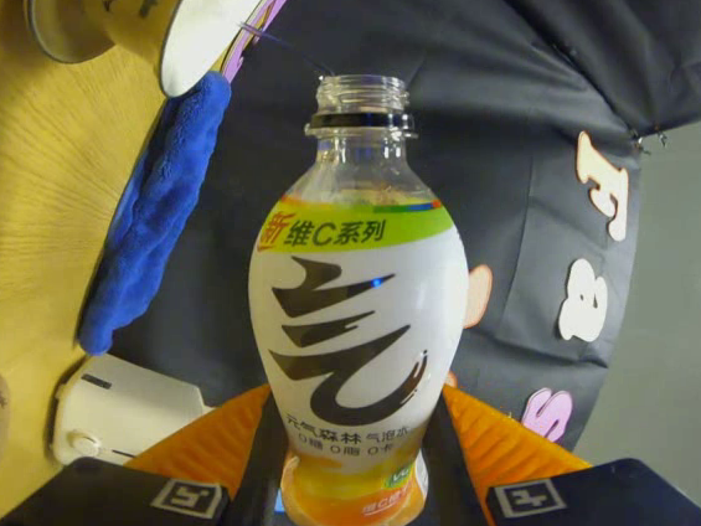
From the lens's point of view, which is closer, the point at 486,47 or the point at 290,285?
the point at 290,285

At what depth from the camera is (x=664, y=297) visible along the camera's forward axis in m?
1.224

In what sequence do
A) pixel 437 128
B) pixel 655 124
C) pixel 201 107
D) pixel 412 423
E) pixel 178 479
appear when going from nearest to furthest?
pixel 178 479 → pixel 412 423 → pixel 201 107 → pixel 437 128 → pixel 655 124

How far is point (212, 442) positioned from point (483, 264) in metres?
0.831

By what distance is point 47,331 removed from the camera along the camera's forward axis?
26.1cm

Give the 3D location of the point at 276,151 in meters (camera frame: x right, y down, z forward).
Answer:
(-0.137, -0.226, 0.687)

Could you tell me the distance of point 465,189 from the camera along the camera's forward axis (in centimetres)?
85.3

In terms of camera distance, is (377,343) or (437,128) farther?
(437,128)

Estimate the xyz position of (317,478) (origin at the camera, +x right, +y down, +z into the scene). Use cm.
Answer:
(-1.2, 8.4, 11.8)

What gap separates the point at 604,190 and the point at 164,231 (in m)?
1.321

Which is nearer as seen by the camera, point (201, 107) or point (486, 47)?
point (201, 107)

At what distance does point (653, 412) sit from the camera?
1139 millimetres

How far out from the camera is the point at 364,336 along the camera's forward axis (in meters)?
0.092

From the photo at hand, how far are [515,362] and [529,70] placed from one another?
38.09 inches

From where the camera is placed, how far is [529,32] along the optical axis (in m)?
1.009

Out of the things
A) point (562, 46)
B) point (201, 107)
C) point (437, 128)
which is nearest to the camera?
point (201, 107)

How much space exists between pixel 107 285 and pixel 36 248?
0.497 feet

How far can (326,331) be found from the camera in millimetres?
93

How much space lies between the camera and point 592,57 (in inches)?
41.29

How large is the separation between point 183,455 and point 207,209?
602 mm

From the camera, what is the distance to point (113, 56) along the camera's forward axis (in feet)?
0.546

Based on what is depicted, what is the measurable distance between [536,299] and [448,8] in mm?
935

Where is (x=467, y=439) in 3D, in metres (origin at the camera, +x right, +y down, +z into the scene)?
(0.033, 0.059, 0.102)
